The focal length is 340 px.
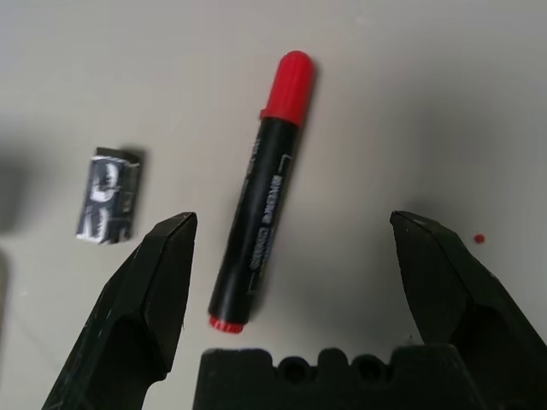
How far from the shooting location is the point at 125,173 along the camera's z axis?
6.03 inches

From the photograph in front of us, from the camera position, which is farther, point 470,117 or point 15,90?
point 15,90

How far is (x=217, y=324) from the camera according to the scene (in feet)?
0.466

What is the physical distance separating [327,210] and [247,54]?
8.0cm

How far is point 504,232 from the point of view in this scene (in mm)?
137

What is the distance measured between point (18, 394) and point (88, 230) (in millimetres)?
88

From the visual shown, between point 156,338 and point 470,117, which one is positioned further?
point 470,117

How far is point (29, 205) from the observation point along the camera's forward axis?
16.6 cm

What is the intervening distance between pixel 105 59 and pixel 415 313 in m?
0.173

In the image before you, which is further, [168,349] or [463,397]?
[168,349]

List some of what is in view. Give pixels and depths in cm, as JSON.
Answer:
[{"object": "marker", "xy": [261, 196], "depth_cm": 14.2}]

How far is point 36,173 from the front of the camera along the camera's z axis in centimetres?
16.6

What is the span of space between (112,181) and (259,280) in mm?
79

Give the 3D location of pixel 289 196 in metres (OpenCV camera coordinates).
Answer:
(0.010, -0.004, 0.151)

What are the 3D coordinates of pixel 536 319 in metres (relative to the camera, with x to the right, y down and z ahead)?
(0.108, 0.046, 0.135)

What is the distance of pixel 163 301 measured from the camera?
0.085 m

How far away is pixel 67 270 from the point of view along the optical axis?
0.161 metres

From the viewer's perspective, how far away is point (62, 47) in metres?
0.166
